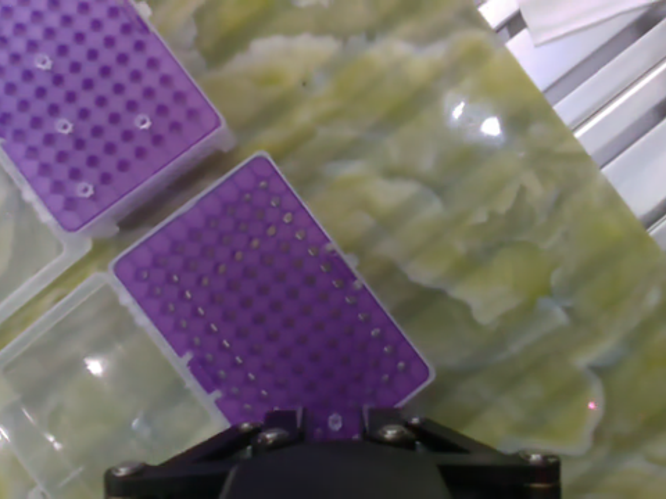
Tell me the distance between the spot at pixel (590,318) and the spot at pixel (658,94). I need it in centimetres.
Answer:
11.9cm
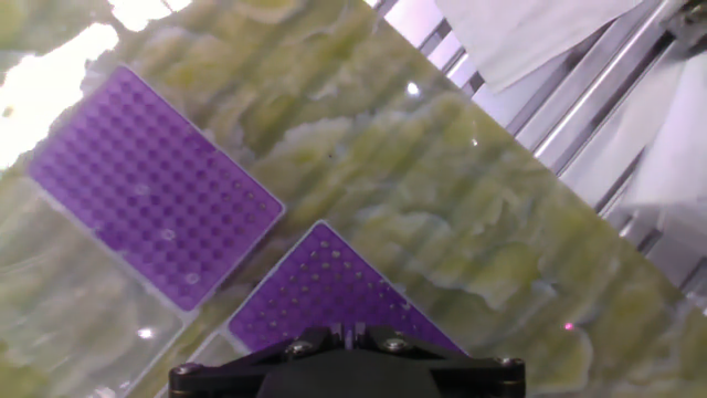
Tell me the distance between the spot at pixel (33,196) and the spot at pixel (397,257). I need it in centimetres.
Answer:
23.6cm
